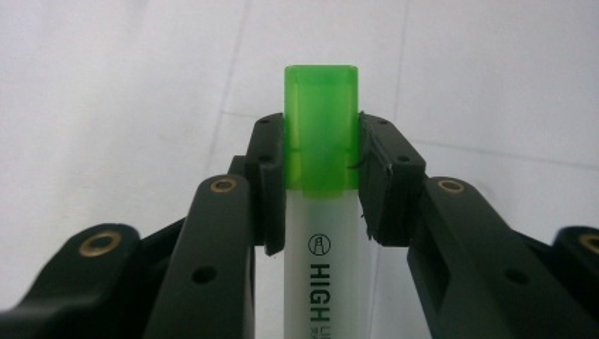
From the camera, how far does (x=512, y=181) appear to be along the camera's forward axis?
159mm

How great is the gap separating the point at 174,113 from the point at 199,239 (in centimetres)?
13.1

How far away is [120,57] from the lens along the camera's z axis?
0.183 metres

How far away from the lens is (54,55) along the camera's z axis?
0.186m

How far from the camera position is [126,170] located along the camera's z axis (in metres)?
0.168

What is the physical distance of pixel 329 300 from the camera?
0.349ft

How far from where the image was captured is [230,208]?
0.232 feet

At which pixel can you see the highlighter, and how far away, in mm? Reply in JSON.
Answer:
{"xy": [321, 134], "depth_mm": 104}

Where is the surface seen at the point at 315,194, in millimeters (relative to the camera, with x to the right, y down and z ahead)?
(6, 9, 105)

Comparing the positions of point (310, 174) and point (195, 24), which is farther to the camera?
point (195, 24)

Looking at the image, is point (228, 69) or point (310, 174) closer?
point (310, 174)

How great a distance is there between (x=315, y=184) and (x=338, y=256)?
26mm

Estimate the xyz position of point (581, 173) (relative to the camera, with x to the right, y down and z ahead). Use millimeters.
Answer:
(148, 2, 158)

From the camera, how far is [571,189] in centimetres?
15.7

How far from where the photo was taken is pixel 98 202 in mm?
164

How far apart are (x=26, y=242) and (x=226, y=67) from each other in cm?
14.4

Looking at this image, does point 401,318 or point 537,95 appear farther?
point 537,95
